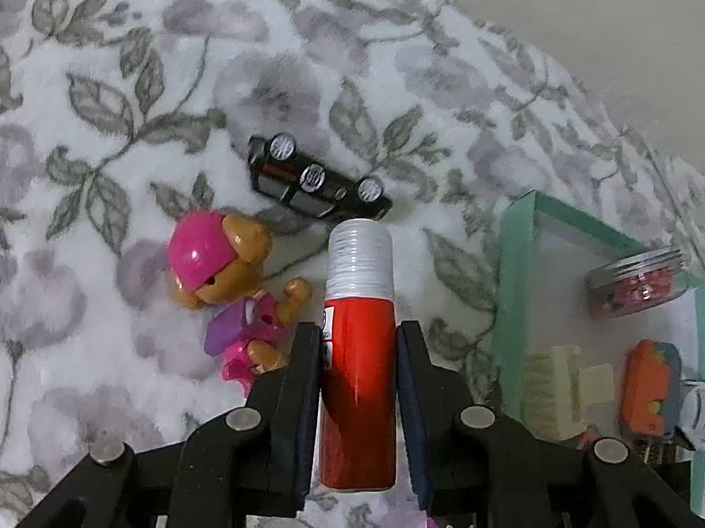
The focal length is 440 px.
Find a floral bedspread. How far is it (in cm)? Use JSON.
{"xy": [24, 70], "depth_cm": 18.8}
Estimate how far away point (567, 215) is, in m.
0.263
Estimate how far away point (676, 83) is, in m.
0.367
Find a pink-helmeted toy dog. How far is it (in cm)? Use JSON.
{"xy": [216, 251], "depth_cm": 16.4}
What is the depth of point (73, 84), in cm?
19.7
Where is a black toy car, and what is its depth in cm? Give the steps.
Location: (284, 173)
Edges: (248, 151), (381, 216)
Apparent size = √((381 - 248)² + (216 - 151)²) = 148 px
Actual size ≈ 6.8 cm
Depth = focal length · actual size / apparent size = 440 · 6.8 / 148 = 20.2 cm
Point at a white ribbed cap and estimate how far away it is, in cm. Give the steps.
Location: (360, 268)
Edges: (329, 259), (392, 260)
Apparent size = √((392 - 329)² + (260 - 259)²) = 63 px
Actual size ≈ 1.8 cm
Depth = focal length · actual size / apparent size = 440 · 1.8 / 63 = 12.6 cm
